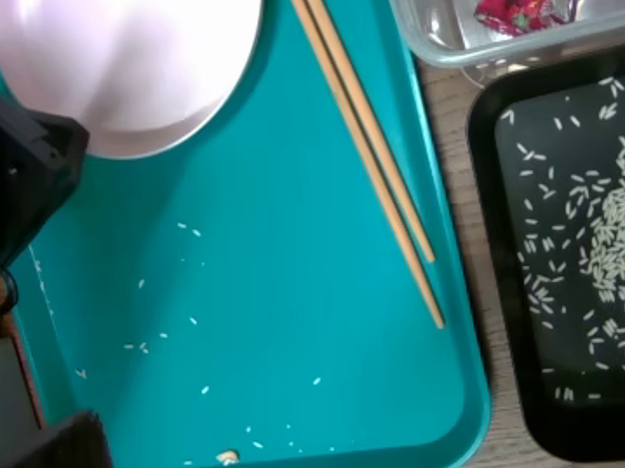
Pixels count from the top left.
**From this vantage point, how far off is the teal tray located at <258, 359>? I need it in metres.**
The depth is 0.35 metres.

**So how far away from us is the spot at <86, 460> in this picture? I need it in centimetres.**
I'd estimate 9 centimetres.

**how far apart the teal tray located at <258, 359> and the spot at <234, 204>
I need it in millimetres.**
96 millimetres

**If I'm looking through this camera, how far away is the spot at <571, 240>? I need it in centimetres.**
I'd estimate 27 centimetres.

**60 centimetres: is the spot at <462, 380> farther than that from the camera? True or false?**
false

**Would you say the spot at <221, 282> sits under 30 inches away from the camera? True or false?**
true

